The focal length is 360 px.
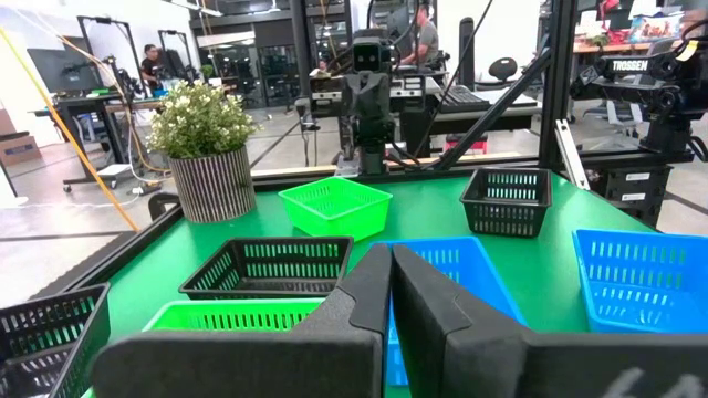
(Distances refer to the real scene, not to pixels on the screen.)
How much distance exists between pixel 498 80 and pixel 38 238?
4269mm

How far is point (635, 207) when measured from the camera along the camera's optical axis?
742 mm

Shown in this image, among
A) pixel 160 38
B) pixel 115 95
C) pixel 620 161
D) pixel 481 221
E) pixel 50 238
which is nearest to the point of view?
pixel 481 221

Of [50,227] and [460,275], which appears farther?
[50,227]

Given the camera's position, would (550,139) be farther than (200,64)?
No

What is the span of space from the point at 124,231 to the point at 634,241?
2.874 metres

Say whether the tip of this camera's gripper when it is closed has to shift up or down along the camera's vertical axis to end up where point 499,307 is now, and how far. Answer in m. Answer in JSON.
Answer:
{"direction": "down", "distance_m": 0.065}

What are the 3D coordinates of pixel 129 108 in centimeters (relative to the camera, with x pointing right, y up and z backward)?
(-218.5, 89.6, -341.5)

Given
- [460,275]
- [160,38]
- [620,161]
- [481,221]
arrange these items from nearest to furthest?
[460,275] → [481,221] → [620,161] → [160,38]

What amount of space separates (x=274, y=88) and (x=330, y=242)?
13.856 ft

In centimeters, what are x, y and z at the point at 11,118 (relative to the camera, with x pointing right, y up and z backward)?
(-343.1, 82.5, -352.4)

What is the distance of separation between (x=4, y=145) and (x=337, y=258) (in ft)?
15.332

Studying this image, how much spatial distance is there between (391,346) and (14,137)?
4.859 m

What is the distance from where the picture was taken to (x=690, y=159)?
71.4cm

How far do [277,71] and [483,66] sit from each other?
233.7 cm

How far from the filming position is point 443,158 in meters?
0.749

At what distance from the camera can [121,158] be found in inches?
143.99

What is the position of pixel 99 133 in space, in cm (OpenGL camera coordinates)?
(-268.0, 71.4, -368.2)

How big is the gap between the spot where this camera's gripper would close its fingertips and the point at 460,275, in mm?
296

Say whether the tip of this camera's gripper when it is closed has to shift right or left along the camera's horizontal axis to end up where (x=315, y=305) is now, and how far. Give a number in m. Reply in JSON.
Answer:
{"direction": "left", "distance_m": 0.045}

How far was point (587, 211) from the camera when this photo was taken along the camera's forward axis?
20.99 inches

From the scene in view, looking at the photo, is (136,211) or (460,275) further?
(136,211)

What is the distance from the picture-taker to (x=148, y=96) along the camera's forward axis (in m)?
3.745

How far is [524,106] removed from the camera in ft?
3.051

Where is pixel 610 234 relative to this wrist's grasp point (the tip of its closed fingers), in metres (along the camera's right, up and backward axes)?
(0.246, -0.014, -0.250)

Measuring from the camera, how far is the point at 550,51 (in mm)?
686

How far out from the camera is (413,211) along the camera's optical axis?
0.597 m
